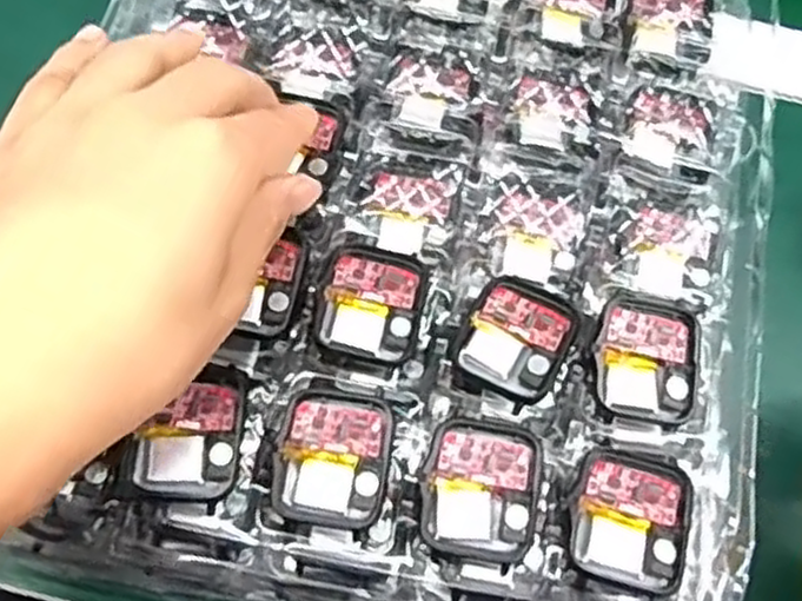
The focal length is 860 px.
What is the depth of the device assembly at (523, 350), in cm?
30.8
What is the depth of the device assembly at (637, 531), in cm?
28.2
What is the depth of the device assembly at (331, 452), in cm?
28.5
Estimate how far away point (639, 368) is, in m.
0.301
